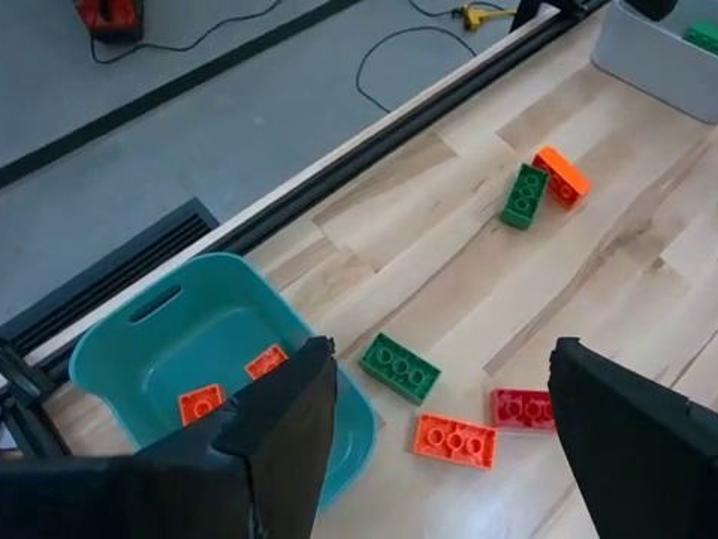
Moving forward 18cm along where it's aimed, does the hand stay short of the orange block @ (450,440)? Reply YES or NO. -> YES
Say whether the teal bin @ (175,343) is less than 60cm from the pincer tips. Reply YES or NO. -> YES
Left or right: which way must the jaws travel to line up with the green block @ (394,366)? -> left
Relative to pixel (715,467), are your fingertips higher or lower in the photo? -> higher
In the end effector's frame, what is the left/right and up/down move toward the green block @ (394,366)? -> left 1.6cm and down 15.6cm
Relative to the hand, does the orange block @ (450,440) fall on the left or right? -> right
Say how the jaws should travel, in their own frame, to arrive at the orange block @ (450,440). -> right 3.0cm, down 20.8cm and forward 23.0cm
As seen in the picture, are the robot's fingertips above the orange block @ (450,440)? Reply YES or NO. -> YES
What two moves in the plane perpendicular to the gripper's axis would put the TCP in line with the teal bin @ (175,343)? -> left 20.5cm and down 14.3cm
